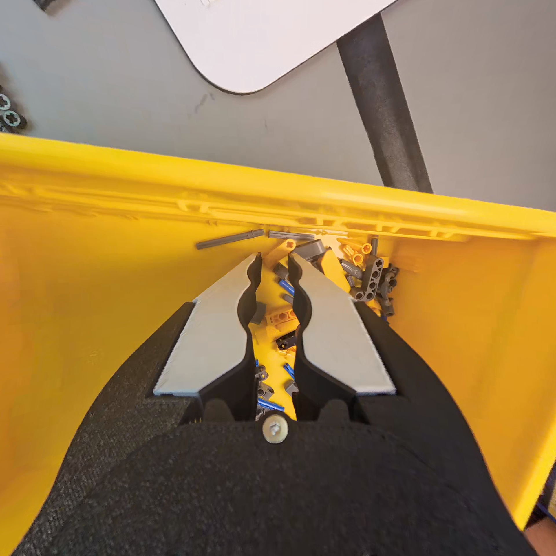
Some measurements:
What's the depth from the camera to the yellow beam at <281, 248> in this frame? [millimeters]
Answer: 149 millimeters
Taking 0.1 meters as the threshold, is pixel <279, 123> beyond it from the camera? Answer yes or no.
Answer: yes
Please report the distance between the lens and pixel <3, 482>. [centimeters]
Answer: 15 centimeters
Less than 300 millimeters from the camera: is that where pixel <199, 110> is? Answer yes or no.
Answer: yes
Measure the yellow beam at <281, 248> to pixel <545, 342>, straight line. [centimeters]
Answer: 12 centimeters
